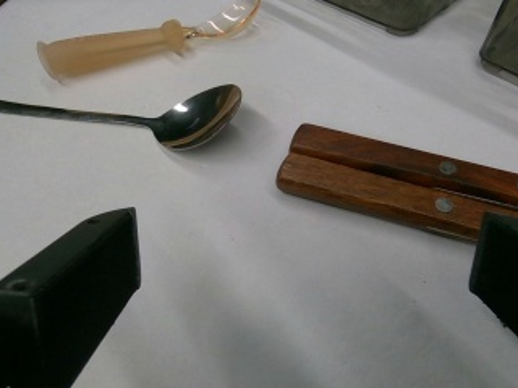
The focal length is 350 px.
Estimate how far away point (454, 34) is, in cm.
19.0
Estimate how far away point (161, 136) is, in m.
0.16
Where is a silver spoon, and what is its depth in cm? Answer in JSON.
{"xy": [198, 117], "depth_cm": 15.3}
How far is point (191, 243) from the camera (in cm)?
13.4
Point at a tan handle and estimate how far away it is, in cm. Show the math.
Position in the image: (75, 57)
Edge pixels: (42, 62), (184, 37)
Size in pixels = sqrt((184 - 42)^2 + (62 - 37)^2) = 144 px
Real size: about 7.8 cm
Distance = focal length * real size / size in pixels = 350 * 7.8 / 144 = 19.0 cm
